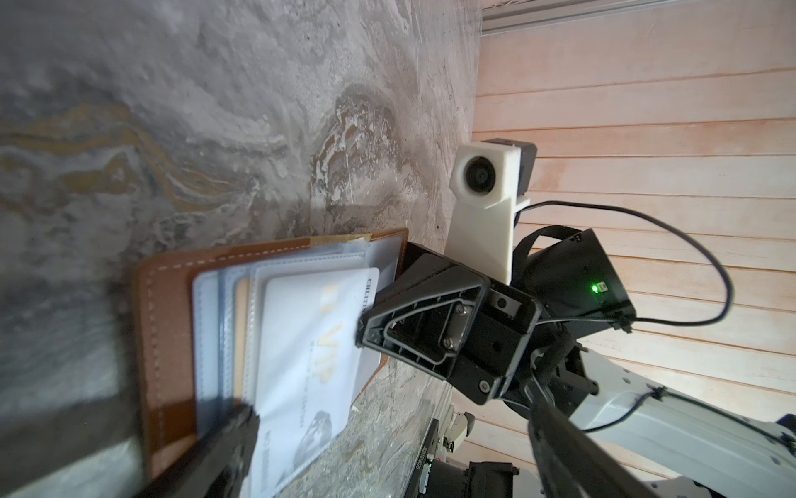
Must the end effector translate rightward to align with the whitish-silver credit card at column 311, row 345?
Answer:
No.
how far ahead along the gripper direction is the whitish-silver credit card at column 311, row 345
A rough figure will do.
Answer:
Still 28 mm.
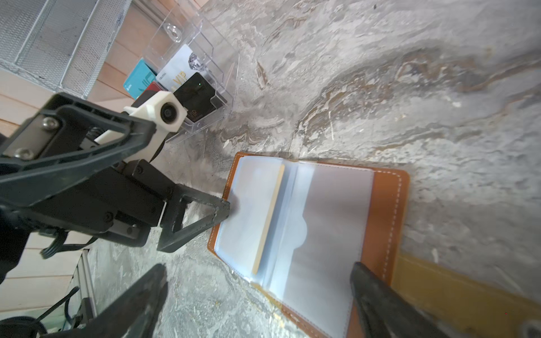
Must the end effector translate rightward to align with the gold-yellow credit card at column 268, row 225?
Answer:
Yes.
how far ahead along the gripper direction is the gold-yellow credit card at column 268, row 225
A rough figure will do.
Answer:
Still 55 mm.
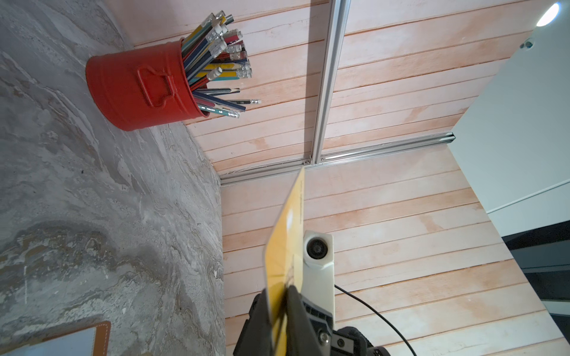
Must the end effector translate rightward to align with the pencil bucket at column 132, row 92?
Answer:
No.
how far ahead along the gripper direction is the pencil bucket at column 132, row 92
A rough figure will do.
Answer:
Still 205 mm.
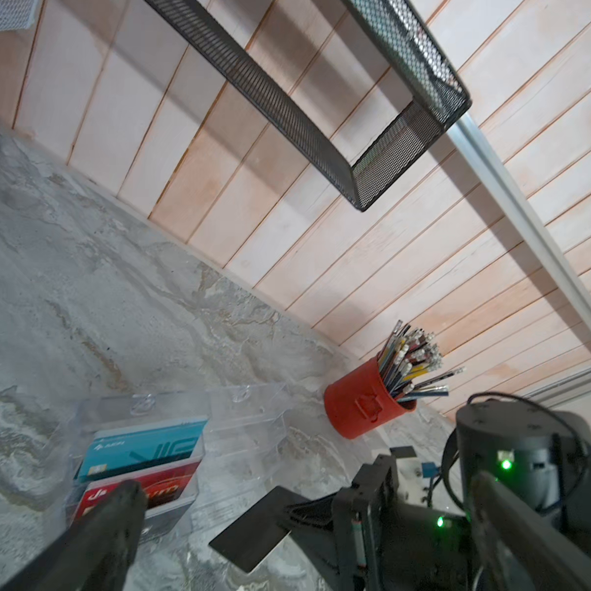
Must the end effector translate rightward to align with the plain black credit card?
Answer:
No.
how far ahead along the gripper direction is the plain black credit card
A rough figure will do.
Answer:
Still 109 mm.
